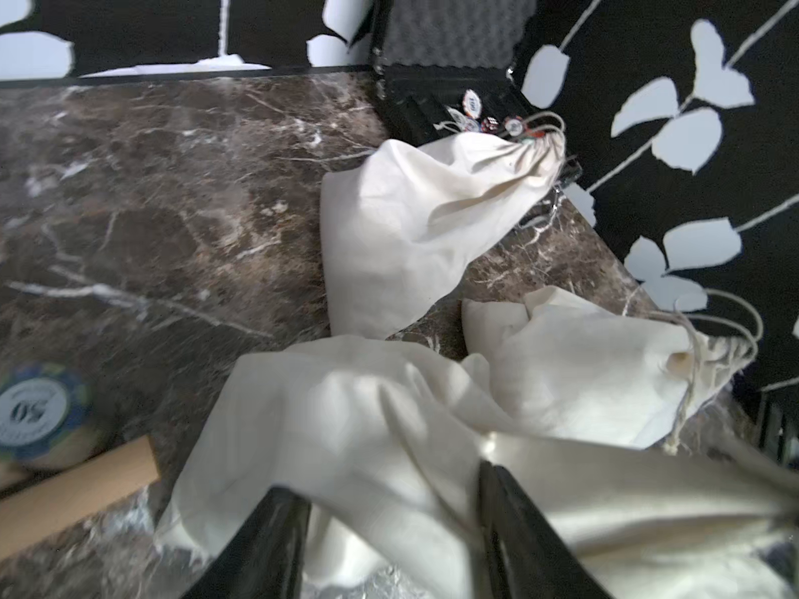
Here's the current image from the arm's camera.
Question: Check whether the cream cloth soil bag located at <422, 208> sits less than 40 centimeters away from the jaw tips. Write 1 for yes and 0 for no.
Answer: 1

